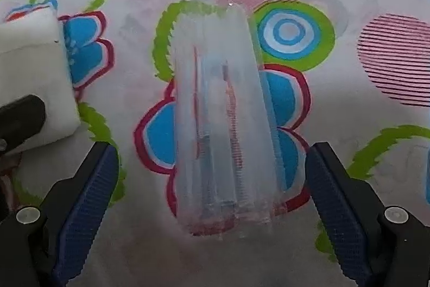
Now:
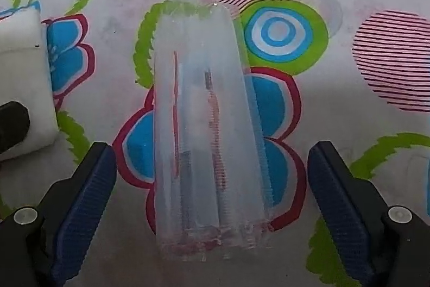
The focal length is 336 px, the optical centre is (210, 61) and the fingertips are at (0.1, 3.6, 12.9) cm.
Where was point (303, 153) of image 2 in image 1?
[312, 141]
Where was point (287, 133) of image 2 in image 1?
[298, 124]
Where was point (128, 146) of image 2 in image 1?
[149, 135]
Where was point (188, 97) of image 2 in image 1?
[207, 88]
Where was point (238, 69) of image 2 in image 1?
[252, 65]
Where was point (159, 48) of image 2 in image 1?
[178, 44]
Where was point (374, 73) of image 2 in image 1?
[377, 70]
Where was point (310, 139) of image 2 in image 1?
[317, 131]
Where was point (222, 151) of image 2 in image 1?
[240, 137]
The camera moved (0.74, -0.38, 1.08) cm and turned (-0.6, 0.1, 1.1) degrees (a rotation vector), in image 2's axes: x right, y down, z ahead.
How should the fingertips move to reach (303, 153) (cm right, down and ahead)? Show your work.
Same point in image 1: (312, 141)
Lens distortion: small
Without the rotation = (312, 141) rotated by (0.6, -0.1, -1.1) degrees = (313, 135)
Disparity in y = 135 - 153 = -18 px
Pixels from centre = 135 - 61 = 74 px
Depth = (focal length · move down - pixels from centre · move ahead) / disparity = (336 · (-0.38) - 74 · 1.08) / (-18) = (-127.68 - 79.92) / (-18) = -207.6 / (-18) = 11.5 cm
Right of the camera ≈ 3.4 cm
Down from the camera ≈ 3.3 cm
From the fingertips = (right, down, depth) - fingertips = (3.4, 3.3, 11.5) - (0.1, 3.6, 12.9) = (3.3, -0.3, -1.4) cm
Between the fingers? maybe
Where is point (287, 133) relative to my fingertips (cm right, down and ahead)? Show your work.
Same point in image 1: (298, 124)
Lens distortion: small
Without the rotation = (298, 124) rotated by (0.6, -0.1, -1.1) degrees = (298, 119)
Disparity in y = 119 - 133 = -14 px
Pixels from centre = 119 - 61 = 58 px
Depth = (focal length · move down - pixels from centre · move ahead) / disparity = (336 · (-0.38) - 58 · 1.08) / (-14) = (-127.68 - 62.64) / (-14) = -190.32 / (-14) = 13.6 cm
Right of the camera = (x - centre x) · depth / focal length = (287 - 210) · 13.6 / 336 = 3.1 cm
Down from the camera = (y - centre y) · depth / focal length = (133 - 61) · 13.6 / 336 = 2.9 cm
From the fingertips = (right, down, depth) - fingertips = (3.1, 2.9, 13.6) - (0.1, 3.6, 12.9) = (3.0, -0.7, 0.7) cm
Between the fingers? maybe
